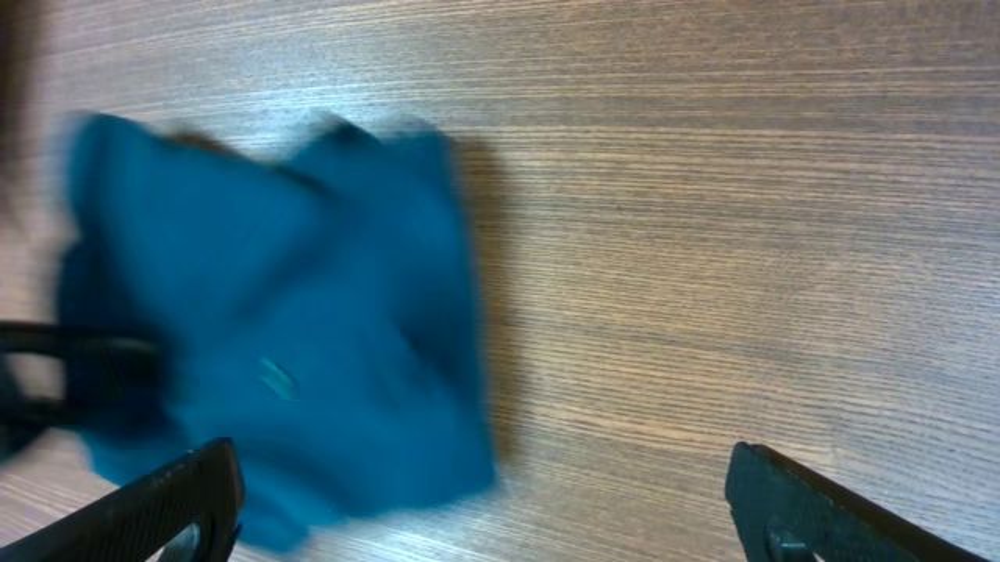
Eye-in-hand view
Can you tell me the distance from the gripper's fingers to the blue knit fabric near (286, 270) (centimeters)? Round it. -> 22 centimeters
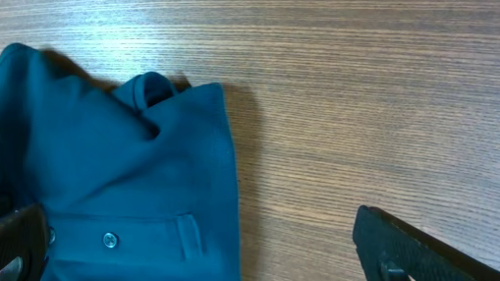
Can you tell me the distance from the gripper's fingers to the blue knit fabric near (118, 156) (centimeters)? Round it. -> 15 centimeters
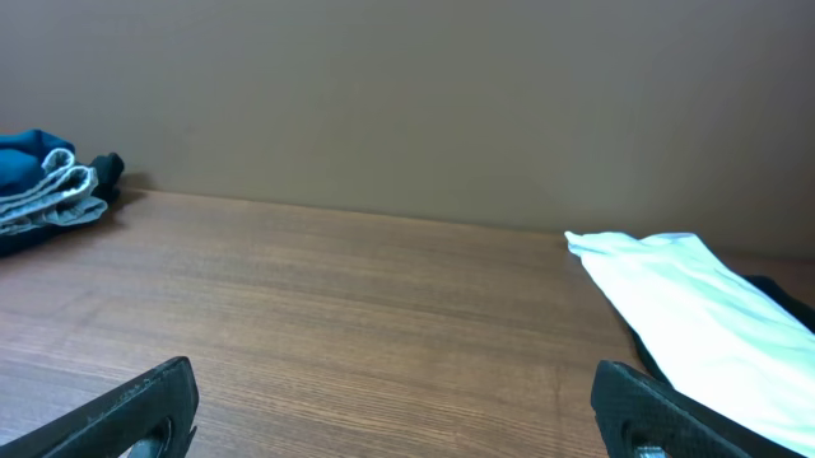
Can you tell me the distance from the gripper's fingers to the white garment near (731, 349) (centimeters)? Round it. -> 41 centimeters
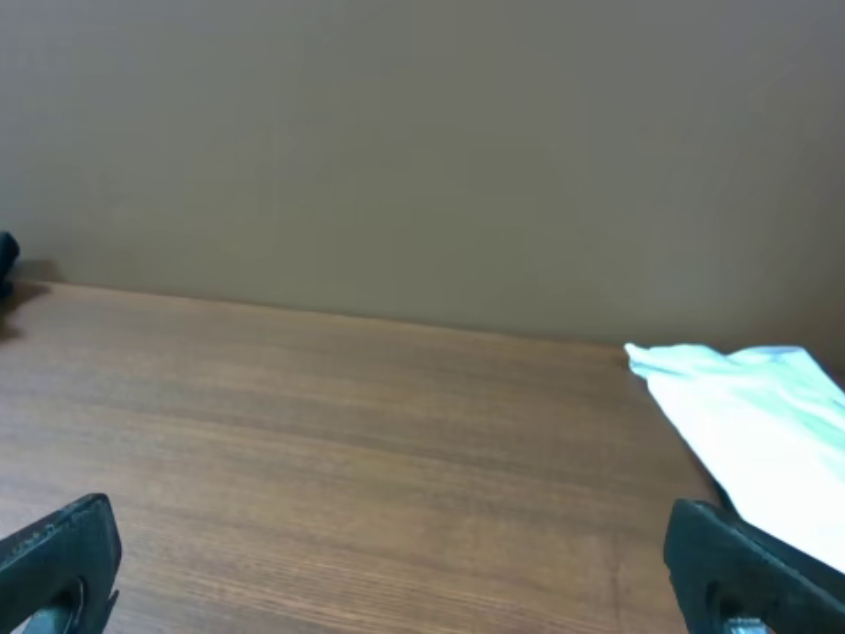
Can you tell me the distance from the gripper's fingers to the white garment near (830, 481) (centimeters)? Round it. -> 42 centimeters
